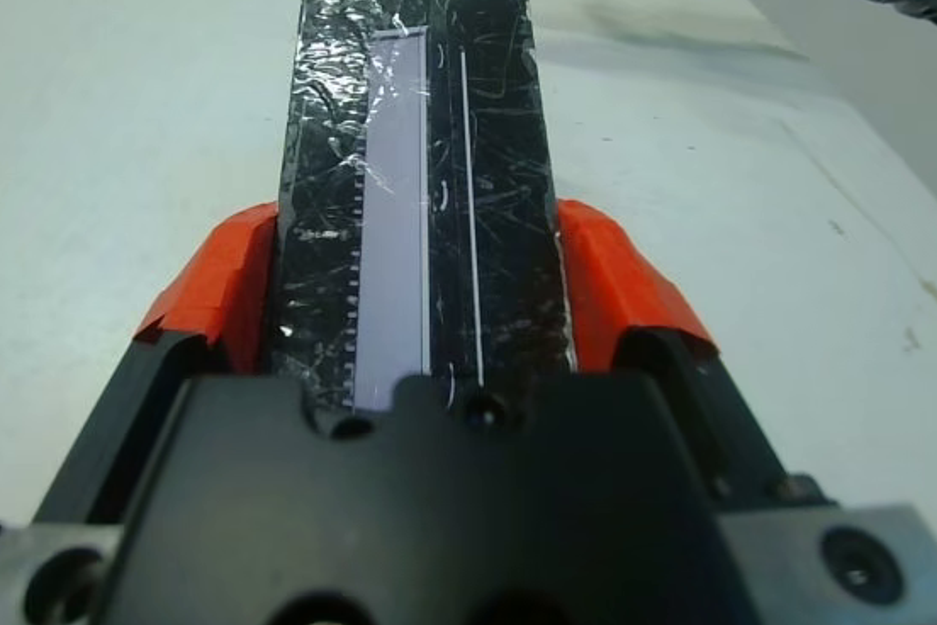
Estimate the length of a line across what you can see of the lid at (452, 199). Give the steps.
Actual size: about 6.2 cm
Edge pixels: (280, 199), (555, 199)
Apparent size = 555 - 280 = 275 px
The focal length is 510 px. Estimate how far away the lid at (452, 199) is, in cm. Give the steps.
Distance from the camera = focal length * actual size / apparent size = 510 * 6.2 / 275 = 11.5 cm
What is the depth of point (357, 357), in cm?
9.7
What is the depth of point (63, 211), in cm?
13.8
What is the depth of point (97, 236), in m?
0.134
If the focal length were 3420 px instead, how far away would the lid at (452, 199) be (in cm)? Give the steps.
Distance from the camera = focal length * actual size / apparent size = 3420 * 6.2 / 275 = 77.1 cm
